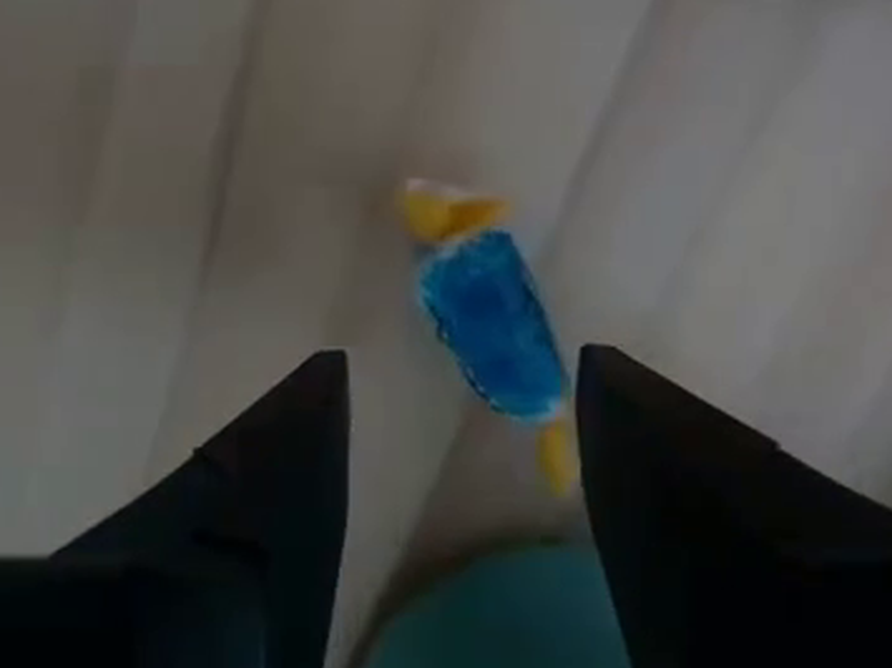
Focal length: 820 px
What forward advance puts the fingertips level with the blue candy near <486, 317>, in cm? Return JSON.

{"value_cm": 1.7}

